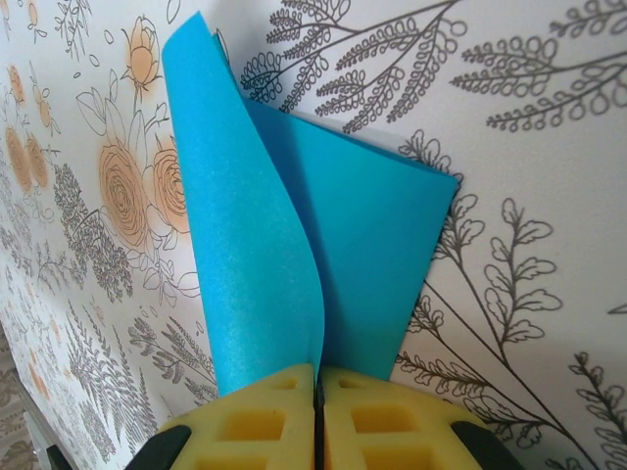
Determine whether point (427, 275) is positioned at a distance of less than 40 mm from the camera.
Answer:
No
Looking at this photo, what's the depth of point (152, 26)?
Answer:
10.3 cm
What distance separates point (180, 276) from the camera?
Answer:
12.9 cm
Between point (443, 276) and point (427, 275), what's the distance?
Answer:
0.3 cm
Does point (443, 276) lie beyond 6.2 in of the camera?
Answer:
No
